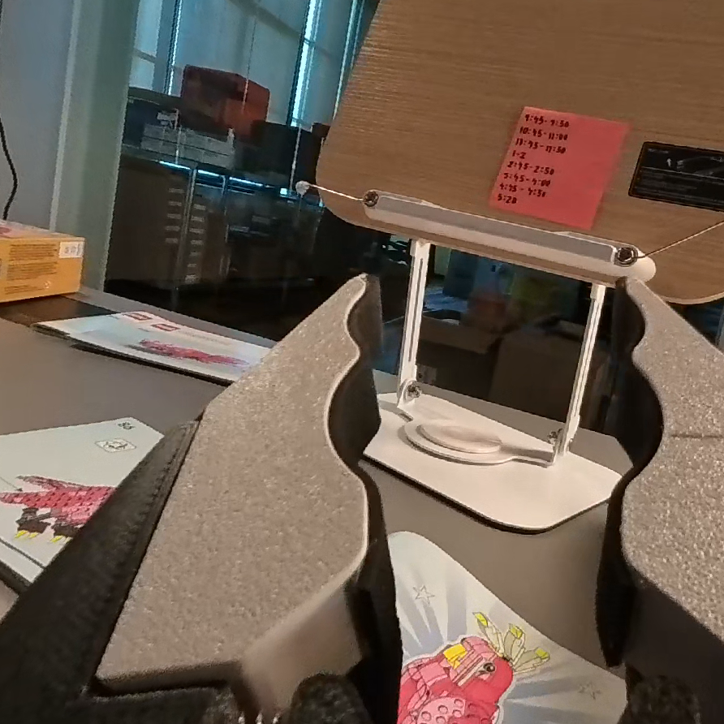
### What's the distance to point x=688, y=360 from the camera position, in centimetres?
approx. 9.6 centimetres

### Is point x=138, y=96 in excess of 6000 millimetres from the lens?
no

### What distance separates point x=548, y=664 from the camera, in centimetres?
approx. 25.6 centimetres

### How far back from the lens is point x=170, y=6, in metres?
approx. 4.290 metres

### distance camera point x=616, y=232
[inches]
approx. 15.6 inches

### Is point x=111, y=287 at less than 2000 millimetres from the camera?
no

